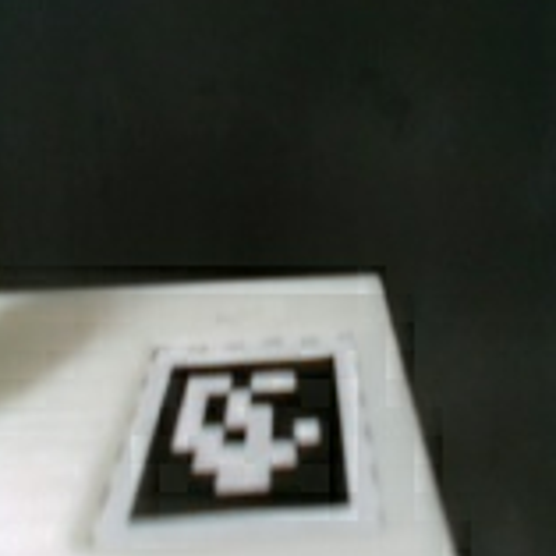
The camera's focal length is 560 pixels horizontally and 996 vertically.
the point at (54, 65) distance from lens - 128 millimeters
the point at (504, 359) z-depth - 134 millimeters
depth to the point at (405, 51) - 123 millimeters
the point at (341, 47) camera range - 123 millimeters
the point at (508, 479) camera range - 140 millimeters
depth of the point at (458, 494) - 141 millimeters
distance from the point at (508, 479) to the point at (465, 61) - 61 millimeters
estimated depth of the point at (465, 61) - 123 millimeters
